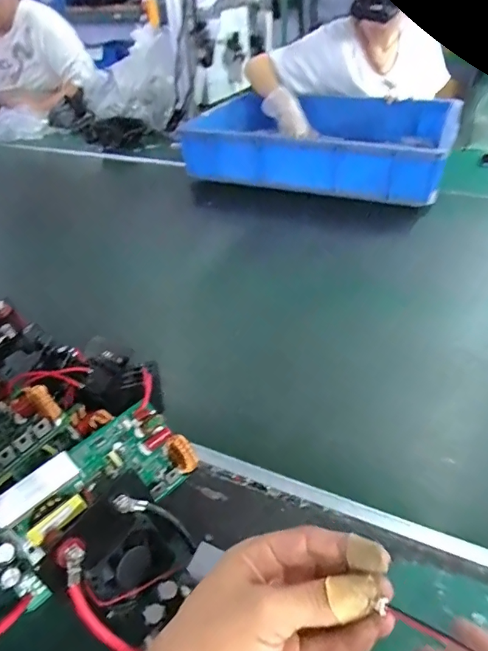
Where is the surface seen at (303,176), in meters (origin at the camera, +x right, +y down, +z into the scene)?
(0.131, -0.325, 0.982)

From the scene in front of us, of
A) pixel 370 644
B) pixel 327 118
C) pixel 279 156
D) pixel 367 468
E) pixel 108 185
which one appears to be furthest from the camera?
pixel 108 185

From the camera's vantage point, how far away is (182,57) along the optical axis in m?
1.282

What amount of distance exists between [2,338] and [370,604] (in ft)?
1.451

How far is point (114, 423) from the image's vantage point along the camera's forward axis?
0.477m

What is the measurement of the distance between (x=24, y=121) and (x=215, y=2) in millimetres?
732

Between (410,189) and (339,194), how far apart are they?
148mm

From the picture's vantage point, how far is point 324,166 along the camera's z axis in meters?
0.953

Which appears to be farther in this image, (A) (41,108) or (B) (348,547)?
(A) (41,108)

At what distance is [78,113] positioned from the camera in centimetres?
146.0

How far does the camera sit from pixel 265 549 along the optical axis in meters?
0.264

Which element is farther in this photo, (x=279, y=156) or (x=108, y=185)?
(x=108, y=185)

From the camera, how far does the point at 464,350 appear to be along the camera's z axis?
1.133m

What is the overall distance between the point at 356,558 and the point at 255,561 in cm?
5.7

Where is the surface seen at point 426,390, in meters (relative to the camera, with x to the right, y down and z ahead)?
(0.487, 0.175, 1.205)

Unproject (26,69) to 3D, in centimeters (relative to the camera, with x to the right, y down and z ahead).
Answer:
(-71.3, -84.1, 147.9)

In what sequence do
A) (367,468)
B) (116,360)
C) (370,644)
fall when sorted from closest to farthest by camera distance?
(370,644)
(116,360)
(367,468)

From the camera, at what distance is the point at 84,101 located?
4.757ft

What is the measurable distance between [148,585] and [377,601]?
0.207 m

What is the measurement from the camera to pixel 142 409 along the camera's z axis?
48.6 centimetres

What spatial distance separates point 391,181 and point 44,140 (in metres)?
1.088

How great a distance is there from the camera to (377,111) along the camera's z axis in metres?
1.182

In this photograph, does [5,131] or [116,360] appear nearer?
[116,360]
